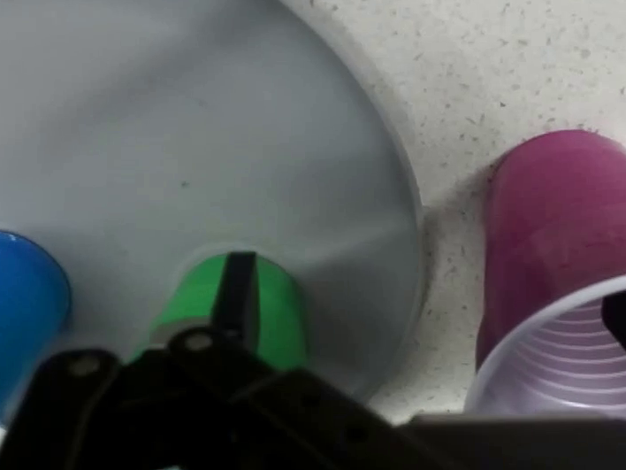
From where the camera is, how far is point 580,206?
17.1 cm

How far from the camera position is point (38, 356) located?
27.9 cm

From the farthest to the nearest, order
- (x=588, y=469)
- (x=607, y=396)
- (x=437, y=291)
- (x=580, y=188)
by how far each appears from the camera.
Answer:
(x=437, y=291), (x=607, y=396), (x=580, y=188), (x=588, y=469)

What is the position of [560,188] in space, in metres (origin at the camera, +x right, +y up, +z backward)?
(0.072, 0.014, -0.188)

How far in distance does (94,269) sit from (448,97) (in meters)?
0.174

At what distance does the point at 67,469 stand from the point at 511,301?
10.6 centimetres

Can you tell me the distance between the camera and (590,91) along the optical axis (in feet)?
0.752

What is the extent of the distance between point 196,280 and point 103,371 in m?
0.168

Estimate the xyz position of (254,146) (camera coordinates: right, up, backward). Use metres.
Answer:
(-0.023, 0.035, -0.254)

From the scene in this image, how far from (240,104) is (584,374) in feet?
0.509

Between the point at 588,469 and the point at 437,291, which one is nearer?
the point at 588,469

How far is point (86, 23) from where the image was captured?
0.776ft

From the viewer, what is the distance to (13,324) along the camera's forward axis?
0.847ft

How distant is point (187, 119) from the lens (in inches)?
9.90

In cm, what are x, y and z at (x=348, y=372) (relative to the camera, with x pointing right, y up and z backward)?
(1.6, -6.3, -30.2)

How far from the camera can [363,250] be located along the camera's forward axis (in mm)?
269

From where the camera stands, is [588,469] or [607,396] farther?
[607,396]

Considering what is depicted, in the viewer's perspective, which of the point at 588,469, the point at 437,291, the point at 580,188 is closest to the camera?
the point at 588,469

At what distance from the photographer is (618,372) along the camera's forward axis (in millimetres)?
217

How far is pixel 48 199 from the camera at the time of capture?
10.98 inches

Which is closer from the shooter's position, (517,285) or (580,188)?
(517,285)

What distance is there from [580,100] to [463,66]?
4.4cm

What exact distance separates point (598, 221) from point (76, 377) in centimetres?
12.4
